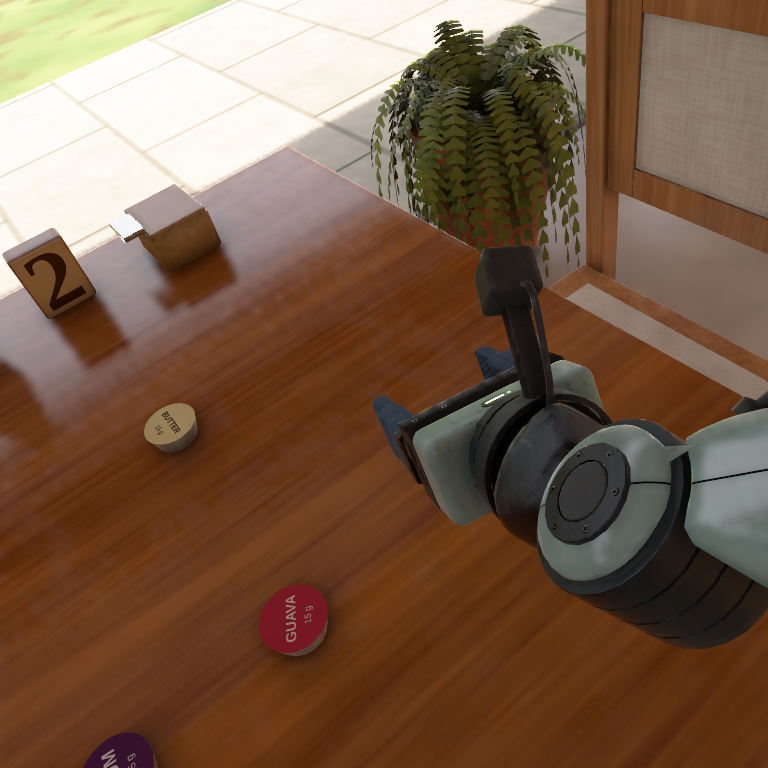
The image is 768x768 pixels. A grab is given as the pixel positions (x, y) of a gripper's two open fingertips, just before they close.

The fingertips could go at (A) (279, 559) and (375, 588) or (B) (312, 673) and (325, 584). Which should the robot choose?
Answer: B

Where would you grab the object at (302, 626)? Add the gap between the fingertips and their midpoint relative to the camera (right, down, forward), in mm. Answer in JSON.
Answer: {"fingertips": [[255, 660], [341, 594]], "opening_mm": 67, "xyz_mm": [-55, 156, 447]}

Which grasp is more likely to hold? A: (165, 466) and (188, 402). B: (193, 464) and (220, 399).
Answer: A

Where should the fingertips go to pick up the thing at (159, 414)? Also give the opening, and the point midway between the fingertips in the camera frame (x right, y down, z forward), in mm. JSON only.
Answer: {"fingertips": [[141, 454], [209, 412]], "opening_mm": 66, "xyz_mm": [-178, 42, 593]}

